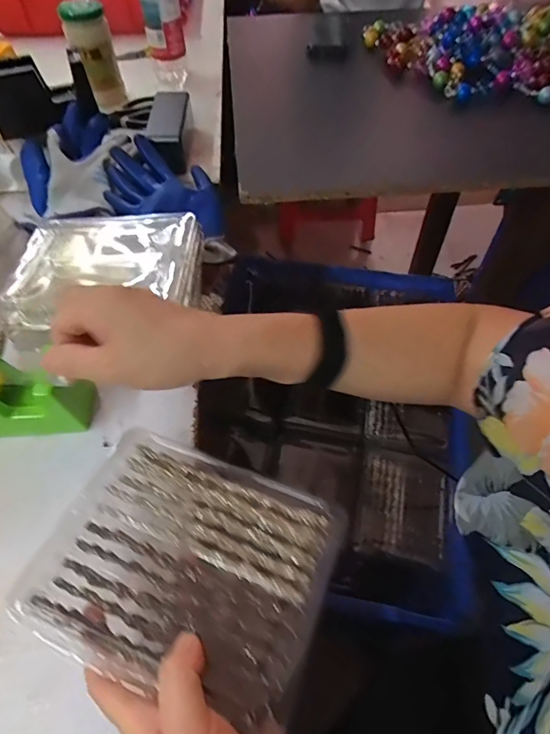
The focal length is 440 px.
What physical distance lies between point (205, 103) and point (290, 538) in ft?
2.313

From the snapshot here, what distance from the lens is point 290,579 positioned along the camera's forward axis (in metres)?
0.297

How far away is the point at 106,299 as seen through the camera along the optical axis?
282mm

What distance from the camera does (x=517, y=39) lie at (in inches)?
27.40

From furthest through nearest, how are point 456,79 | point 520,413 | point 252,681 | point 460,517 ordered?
1. point 456,79
2. point 460,517
3. point 520,413
4. point 252,681

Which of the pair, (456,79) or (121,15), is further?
(121,15)

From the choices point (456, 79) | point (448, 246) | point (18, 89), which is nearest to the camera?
point (18, 89)

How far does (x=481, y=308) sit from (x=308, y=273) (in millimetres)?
622

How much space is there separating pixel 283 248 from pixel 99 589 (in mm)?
1419

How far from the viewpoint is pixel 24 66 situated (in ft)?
1.739

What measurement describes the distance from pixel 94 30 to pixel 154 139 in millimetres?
223

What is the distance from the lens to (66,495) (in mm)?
379

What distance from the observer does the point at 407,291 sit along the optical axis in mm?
928

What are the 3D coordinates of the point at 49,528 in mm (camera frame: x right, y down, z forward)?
(-187, 134, 365)

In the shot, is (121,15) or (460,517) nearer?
(460,517)

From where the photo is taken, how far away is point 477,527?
0.339 metres

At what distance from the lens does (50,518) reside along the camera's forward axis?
36.9cm

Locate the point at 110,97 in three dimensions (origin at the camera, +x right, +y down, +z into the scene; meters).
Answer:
(-0.261, -0.428, 0.699)

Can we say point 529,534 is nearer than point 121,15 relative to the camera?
Yes

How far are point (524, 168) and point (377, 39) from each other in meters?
0.336

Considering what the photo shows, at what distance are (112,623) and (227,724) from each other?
0.314 feet

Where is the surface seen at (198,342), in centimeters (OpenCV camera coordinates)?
(-5.0, -1.6, 28.8)

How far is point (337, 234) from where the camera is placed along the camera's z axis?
1.522m
